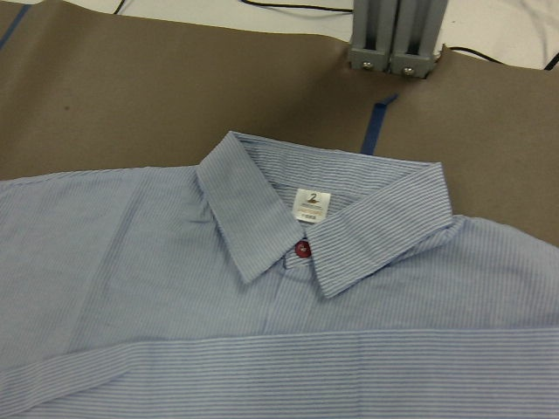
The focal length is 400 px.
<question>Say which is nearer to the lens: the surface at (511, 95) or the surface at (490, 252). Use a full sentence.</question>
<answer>Looking at the surface at (511, 95) and the surface at (490, 252), what sits nearer the lens is the surface at (490, 252).</answer>
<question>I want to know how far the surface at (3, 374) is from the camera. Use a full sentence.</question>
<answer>The distance between the lens and the surface at (3, 374) is 28.5cm.</answer>
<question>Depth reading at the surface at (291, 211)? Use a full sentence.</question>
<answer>The distance between the lens and the surface at (291, 211) is 29.9cm.</answer>
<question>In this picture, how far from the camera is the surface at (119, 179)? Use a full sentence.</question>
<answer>The surface at (119, 179) appears at a camera distance of 33.5cm.</answer>
